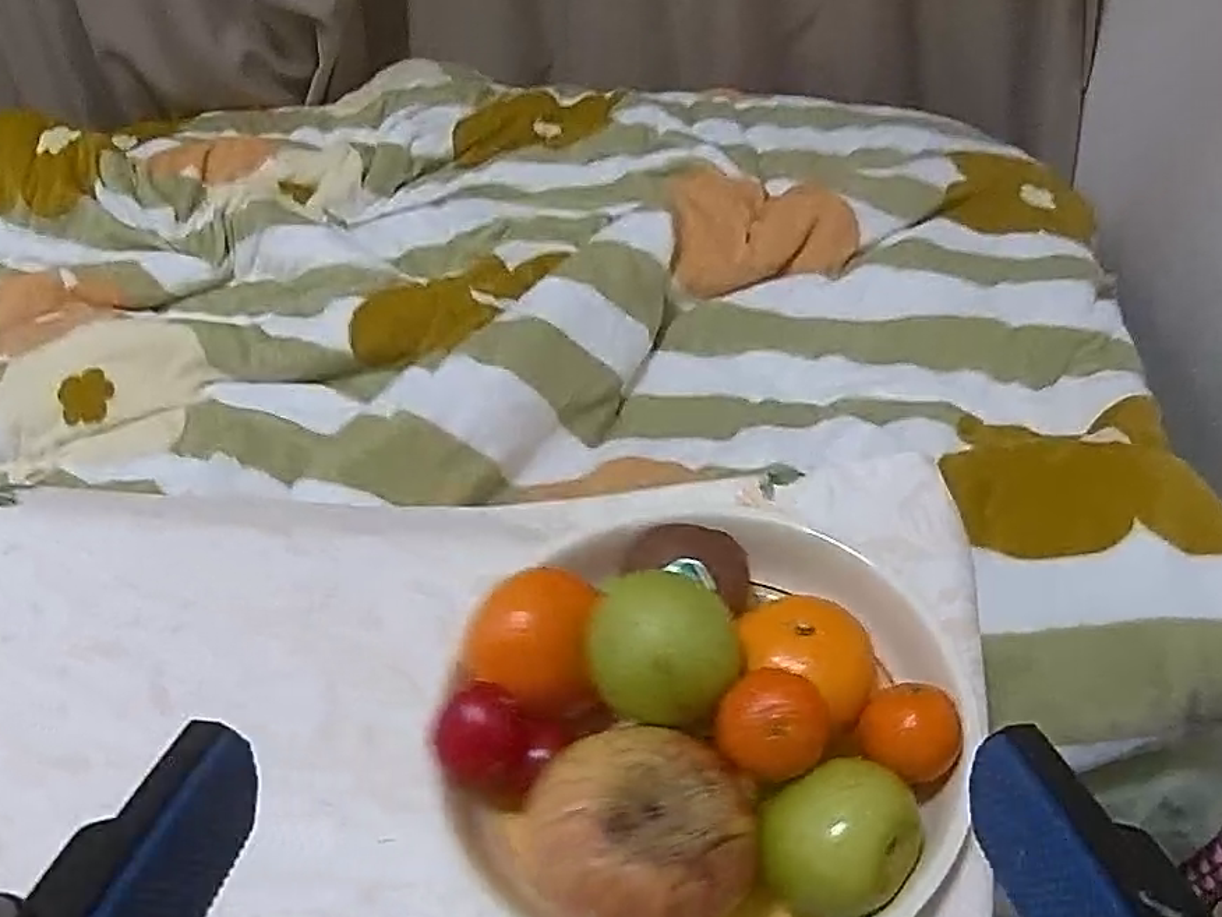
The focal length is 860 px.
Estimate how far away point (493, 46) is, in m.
1.282
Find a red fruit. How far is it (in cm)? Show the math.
Location: (483, 739)
Edge pixels: (436, 724), (528, 747)
Size in the image = sqrt((528 - 436)^2 + (747 - 724)^2) = 95 px
Physical size ≈ 3.2 cm
Depth = focal length * physical size / size in the image = 860 * 3.2 / 95 = 29.0 cm
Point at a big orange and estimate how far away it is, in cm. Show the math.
Location: (522, 638)
Edge pixels: (524, 708), (532, 569)
Size in the image = sqrt((532 - 524)^2 + (708 - 569)^2) = 139 px
Physical size ≈ 5.0 cm
Depth = focal length * physical size / size in the image = 860 * 5.0 / 139 = 30.9 cm
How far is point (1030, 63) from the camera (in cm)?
112.9
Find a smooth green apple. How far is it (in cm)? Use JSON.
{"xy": [840, 833], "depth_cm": 24.0}
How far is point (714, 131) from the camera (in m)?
1.061
